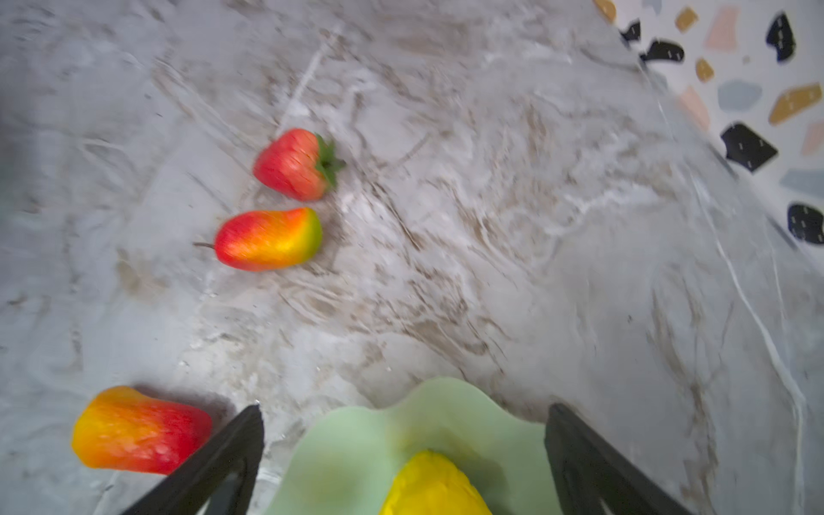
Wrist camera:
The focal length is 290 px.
Q1. If you trim the photo inward from its left edge, which gets cut off first, the red strawberry at <296, 167> or the bumpy yellow fruit at <430, 489>?
A1. the red strawberry

Q2. From the camera's view, which side of the bumpy yellow fruit at <430, 489> should you push, left or right, to slide it toward the red strawberry at <296, 167>?
A2. right

Q3. If the bumpy yellow fruit at <430, 489> were picked up and set down right beside the red strawberry at <296, 167>, would it have moved mostly toward the camera or away from the camera?
A3. away from the camera

